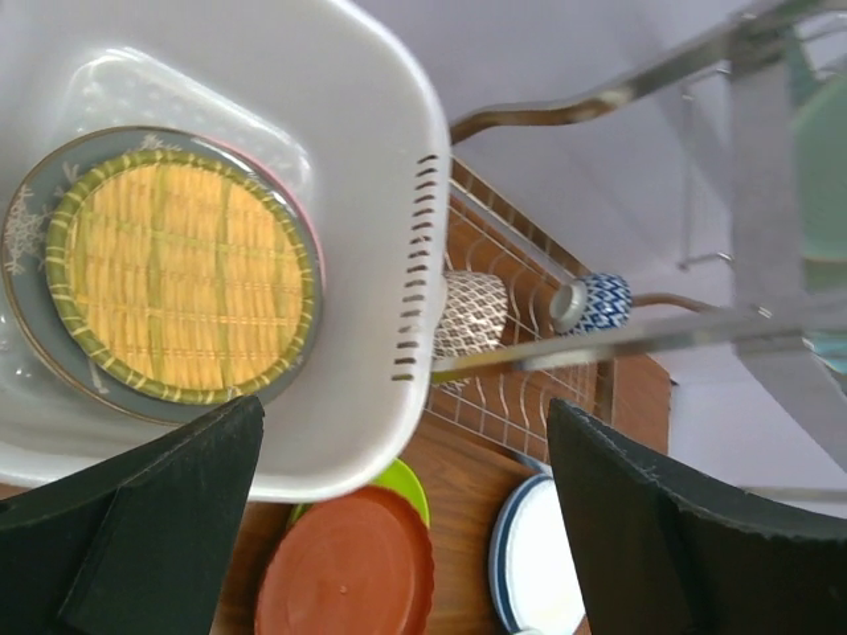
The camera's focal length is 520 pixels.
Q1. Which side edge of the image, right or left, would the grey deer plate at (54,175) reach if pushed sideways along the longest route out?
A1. right

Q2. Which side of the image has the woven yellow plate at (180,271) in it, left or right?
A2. left

